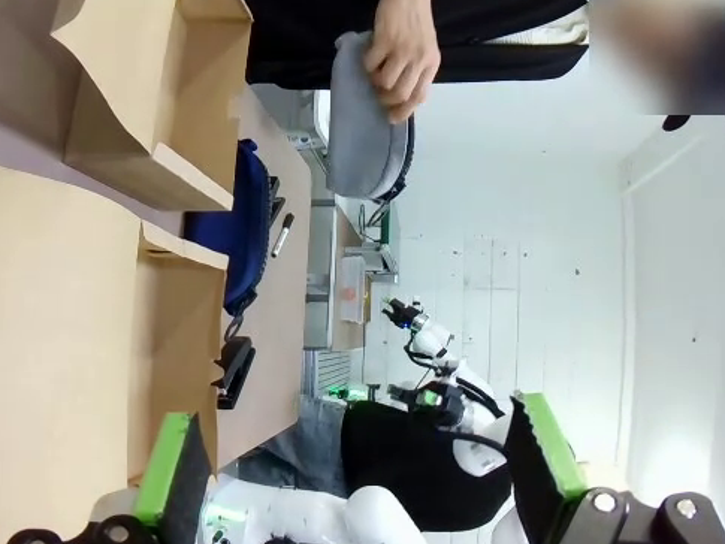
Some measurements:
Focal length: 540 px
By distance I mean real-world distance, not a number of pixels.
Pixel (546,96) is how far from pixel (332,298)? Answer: Approximately 6.1 feet
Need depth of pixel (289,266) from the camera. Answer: Approximately 3.7 feet
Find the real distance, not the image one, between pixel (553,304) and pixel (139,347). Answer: Approximately 10.5 feet
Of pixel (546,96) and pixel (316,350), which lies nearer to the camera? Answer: Pixel (316,350)
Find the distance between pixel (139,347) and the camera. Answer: Approximately 1.7 feet
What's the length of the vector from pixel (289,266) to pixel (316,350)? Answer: Approximately 3.6 feet
